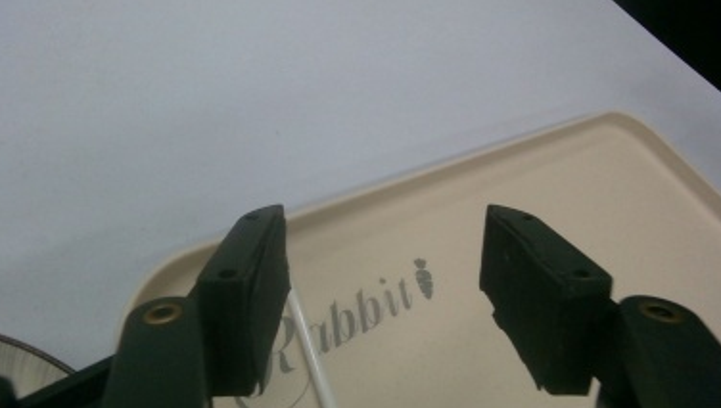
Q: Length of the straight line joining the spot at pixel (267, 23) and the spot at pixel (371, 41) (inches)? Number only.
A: 2.8
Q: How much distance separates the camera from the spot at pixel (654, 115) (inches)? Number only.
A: 14.6
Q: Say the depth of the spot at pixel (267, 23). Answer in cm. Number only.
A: 26.3
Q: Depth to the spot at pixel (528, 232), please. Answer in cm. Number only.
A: 8.8
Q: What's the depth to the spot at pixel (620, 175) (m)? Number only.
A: 0.297
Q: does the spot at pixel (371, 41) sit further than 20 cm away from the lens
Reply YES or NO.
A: YES
